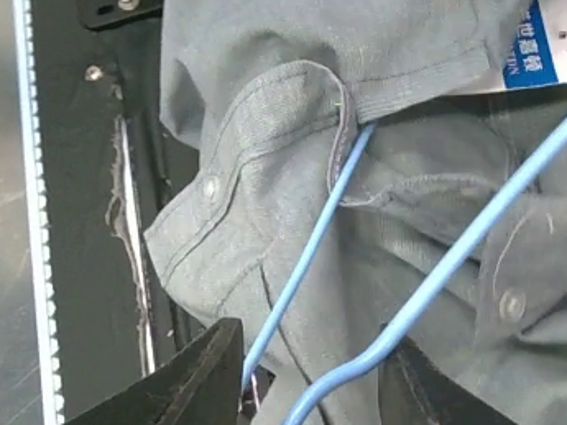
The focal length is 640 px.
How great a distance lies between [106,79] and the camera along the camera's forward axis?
1.339 feet

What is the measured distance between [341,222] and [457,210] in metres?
0.040

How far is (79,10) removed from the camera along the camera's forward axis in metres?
0.426

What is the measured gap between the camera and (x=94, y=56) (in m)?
0.416

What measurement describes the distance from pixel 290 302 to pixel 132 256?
0.178 m

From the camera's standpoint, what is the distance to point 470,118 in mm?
235

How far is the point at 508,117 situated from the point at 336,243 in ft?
0.280

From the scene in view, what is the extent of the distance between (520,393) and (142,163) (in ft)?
0.854

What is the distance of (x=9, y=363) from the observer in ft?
1.203

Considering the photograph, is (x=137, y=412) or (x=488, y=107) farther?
(x=488, y=107)

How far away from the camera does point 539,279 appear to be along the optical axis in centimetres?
20.0

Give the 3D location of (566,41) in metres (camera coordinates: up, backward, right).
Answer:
(0.062, -0.228, 0.103)

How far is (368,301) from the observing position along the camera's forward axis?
214 mm

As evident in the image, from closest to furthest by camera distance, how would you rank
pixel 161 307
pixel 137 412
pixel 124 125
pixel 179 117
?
1. pixel 137 412
2. pixel 179 117
3. pixel 161 307
4. pixel 124 125

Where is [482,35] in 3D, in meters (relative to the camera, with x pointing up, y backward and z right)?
(0.065, -0.234, 0.073)

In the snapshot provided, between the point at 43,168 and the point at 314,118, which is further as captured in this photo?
the point at 43,168

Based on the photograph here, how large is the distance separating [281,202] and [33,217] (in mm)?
223

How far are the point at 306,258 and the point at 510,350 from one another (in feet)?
0.248

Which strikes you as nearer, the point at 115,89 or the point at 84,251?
the point at 84,251

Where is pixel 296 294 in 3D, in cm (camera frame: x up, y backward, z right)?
(-2.8, -21.2, 0.5)

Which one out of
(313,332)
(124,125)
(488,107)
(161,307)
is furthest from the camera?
(124,125)

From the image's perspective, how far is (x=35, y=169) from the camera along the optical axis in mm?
401

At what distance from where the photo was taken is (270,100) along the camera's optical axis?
23.2cm
